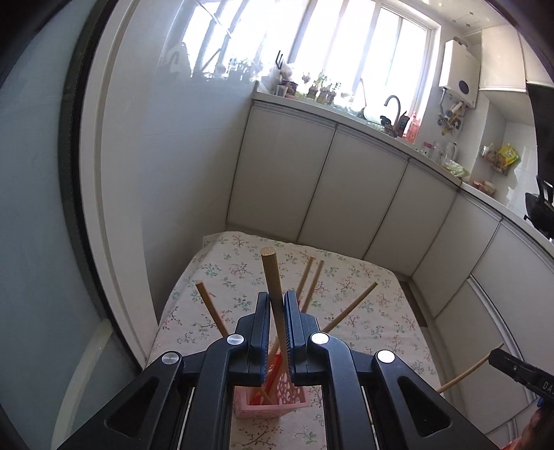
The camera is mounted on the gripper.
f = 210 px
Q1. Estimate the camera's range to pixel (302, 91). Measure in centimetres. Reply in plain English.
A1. The camera is separated from pixel (302, 91) by 122.8 cm.

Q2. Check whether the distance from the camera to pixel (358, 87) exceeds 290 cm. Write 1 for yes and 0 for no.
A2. 0

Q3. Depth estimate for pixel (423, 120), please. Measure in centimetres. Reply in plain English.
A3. Pixel (423, 120) has a depth from the camera of 113.9 cm.

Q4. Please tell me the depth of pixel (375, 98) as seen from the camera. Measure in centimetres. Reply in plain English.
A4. The z-distance from the camera to pixel (375, 98) is 122.5 cm.

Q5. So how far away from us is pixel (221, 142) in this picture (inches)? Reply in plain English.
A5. Seen from the camera, pixel (221, 142) lies at a depth of 26.9 in.

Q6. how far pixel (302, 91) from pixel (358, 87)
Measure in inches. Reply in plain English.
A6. A straight line from pixel (302, 91) to pixel (358, 87) would be 17.3 in long.

